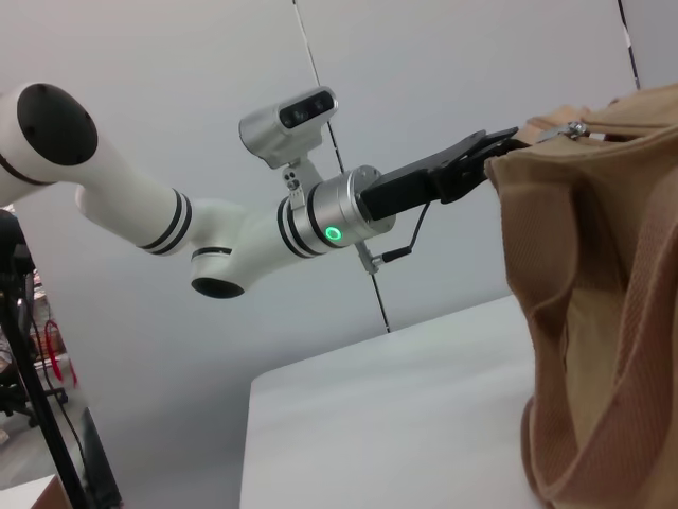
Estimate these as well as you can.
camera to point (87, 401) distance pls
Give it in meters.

~0.820 meters.

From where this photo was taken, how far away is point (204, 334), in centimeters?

~82.3 centimeters.

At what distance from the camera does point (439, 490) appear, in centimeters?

~42.9 centimeters.

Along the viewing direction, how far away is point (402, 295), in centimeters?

~84.7 centimeters.

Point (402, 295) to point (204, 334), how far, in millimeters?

~260 millimeters.

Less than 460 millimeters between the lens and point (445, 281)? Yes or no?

No.

